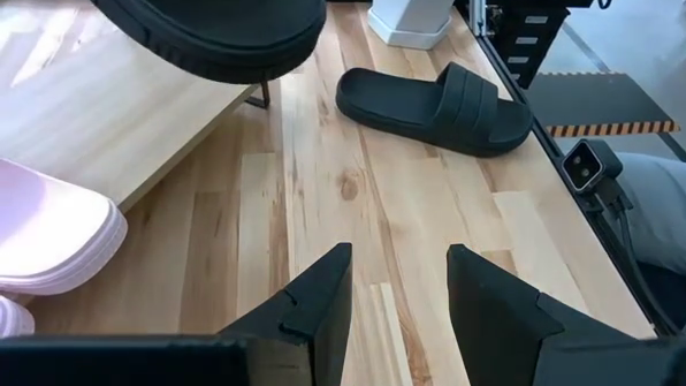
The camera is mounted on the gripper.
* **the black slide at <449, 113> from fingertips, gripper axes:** Right by 7.8 centimeters, up by 0.1 centimeters and forward by 33.2 centimeters
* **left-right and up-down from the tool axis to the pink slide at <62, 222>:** Left by 22.1 centimeters and down by 4.7 centimeters
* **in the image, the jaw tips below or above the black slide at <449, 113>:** Below
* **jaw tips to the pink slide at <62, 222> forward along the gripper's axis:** 13.4 centimeters
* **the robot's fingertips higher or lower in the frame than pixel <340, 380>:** Higher
